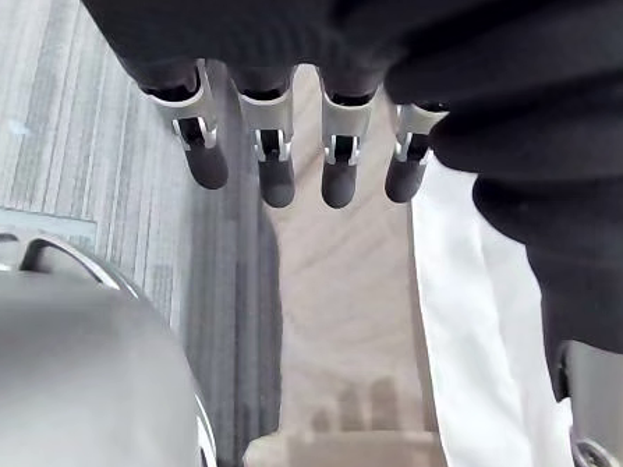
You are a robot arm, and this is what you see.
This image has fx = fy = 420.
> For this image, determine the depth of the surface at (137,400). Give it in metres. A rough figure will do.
It's about 0.19 m away.
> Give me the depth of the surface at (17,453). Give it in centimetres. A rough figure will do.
Estimated at 14 cm.
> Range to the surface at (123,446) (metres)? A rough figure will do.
It's roughly 0.17 m from the lens.
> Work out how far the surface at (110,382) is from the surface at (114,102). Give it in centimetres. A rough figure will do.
roughly 65 cm
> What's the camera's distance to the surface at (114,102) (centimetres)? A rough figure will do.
Close to 73 cm.
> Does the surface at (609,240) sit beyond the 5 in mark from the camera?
no
